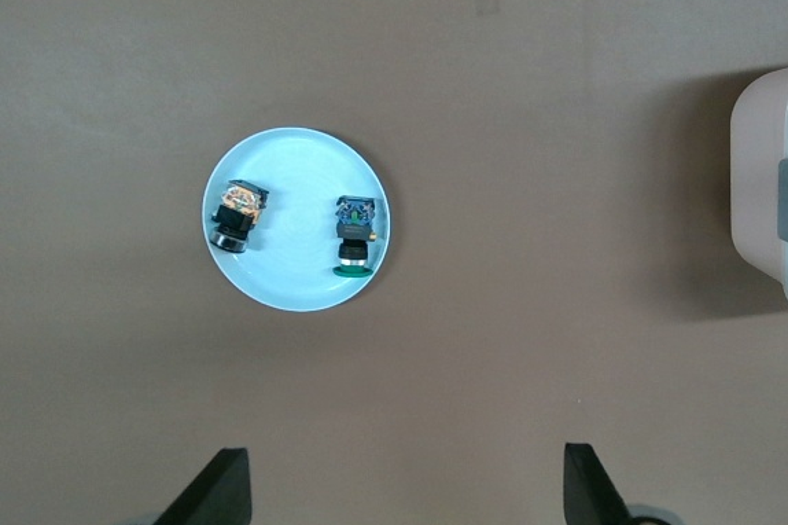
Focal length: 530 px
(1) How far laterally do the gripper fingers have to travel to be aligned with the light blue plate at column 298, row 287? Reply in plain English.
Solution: The side-to-side move that centers the gripper on the light blue plate at column 298, row 287 is 14.2 cm to the left.
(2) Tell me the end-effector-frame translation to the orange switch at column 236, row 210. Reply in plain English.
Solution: The TCP reaches the orange switch at column 236, row 210 after a tool-frame translation of 19.0 cm to the left, 7.4 cm up and 35.4 cm forward.
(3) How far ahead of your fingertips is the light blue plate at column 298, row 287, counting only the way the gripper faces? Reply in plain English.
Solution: To be level with the light blue plate at column 298, row 287, the gripper must still advance 39.4 cm.
